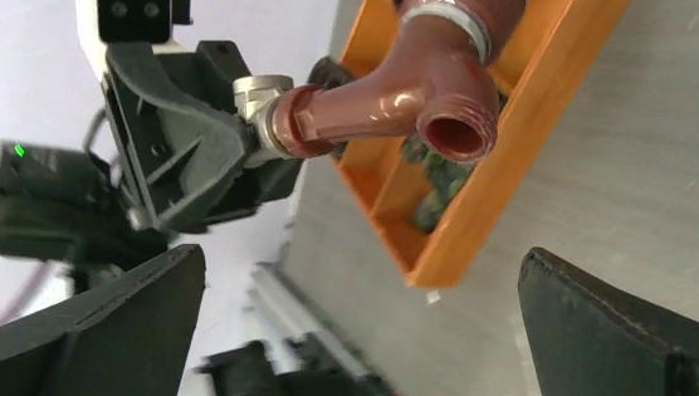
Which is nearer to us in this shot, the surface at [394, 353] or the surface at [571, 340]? surface at [571, 340]
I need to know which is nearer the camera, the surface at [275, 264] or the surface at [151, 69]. surface at [151, 69]
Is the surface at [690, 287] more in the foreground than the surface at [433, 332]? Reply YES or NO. YES.
